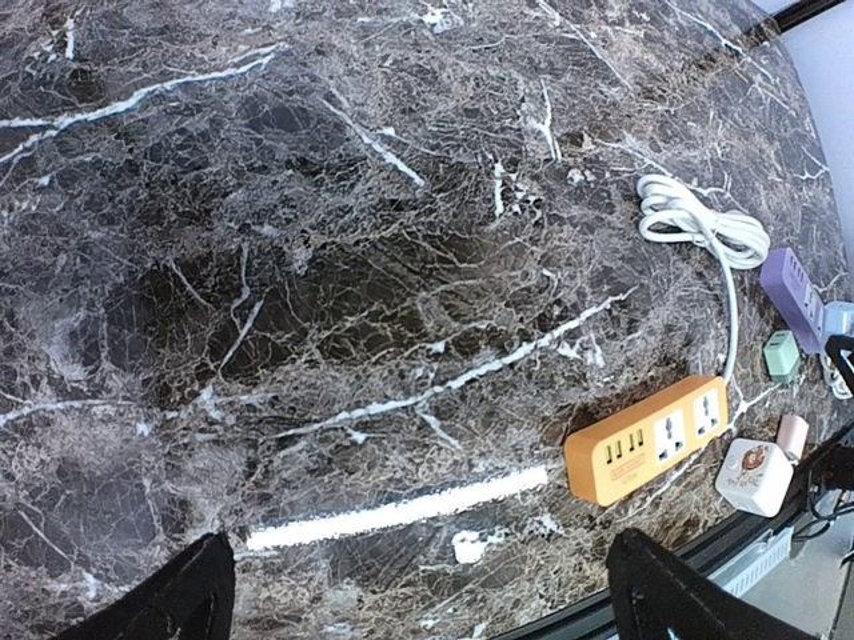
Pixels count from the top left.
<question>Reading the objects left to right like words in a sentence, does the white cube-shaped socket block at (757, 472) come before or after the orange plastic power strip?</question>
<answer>After</answer>
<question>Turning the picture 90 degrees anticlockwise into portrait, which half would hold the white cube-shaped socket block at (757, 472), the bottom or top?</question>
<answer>Top</answer>
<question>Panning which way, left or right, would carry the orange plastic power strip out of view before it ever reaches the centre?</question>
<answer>Left</answer>
